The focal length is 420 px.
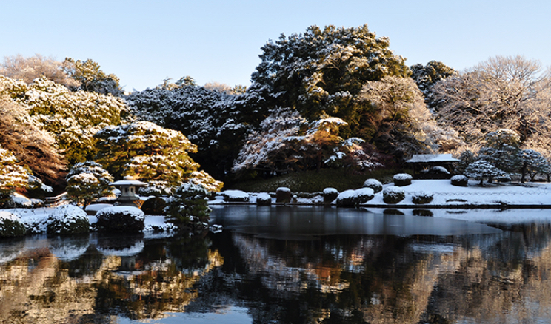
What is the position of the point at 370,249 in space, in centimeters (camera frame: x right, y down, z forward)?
(242, 225, 1079)

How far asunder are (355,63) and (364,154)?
883 centimetres

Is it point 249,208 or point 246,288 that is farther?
point 249,208

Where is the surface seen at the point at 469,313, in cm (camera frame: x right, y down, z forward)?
(254, 199, 561)

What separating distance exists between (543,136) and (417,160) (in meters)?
9.47

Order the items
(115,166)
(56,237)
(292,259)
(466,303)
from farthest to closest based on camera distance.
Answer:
(115,166), (56,237), (292,259), (466,303)

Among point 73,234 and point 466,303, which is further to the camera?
point 73,234

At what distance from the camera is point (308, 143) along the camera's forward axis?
36047 millimetres

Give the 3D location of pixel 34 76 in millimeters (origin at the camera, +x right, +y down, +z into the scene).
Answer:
(-23028, -8183, 38458)

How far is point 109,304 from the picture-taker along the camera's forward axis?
5.75 meters

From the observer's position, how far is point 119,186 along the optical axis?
18.5 metres

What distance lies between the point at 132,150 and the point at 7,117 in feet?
24.5

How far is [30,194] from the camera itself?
2607 centimetres

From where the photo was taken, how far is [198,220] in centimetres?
1592

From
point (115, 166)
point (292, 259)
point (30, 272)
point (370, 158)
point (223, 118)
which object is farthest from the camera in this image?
point (223, 118)

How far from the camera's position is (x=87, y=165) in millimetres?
20587

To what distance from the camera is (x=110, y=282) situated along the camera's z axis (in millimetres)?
7012

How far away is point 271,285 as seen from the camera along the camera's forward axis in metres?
6.96

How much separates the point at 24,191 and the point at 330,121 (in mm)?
23109

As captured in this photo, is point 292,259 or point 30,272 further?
point 292,259

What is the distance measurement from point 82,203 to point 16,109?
23.5 feet

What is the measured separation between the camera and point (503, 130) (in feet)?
105

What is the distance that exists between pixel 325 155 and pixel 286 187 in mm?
4737
